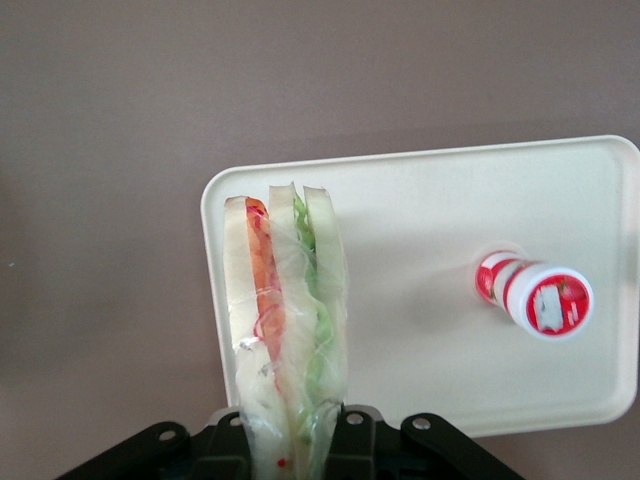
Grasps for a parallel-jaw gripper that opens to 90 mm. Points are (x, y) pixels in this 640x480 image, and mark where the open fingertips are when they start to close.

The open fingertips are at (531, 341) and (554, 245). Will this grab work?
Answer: Yes

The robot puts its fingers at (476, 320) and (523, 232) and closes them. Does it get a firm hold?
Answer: No

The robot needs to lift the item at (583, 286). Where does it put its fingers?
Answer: [[509, 336], [558, 249]]

